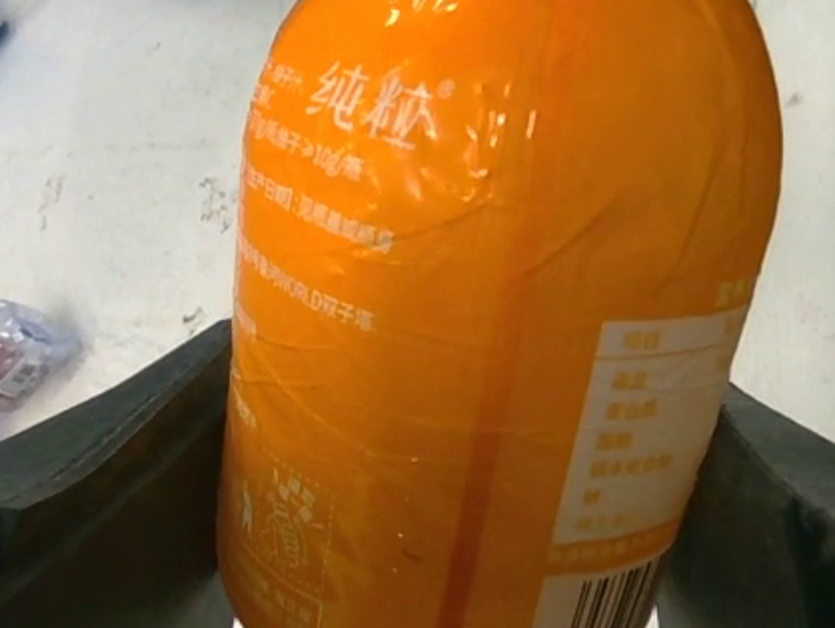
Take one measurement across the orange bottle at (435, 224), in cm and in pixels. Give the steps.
Actual size ≈ 5.4 cm
Edge pixels: (240, 211), (764, 247)
Apparent size = sqrt((764 - 240)^2 + (247 - 211)^2) = 525 px
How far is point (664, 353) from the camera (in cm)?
8.4
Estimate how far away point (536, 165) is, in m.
0.07
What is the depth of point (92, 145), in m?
0.55
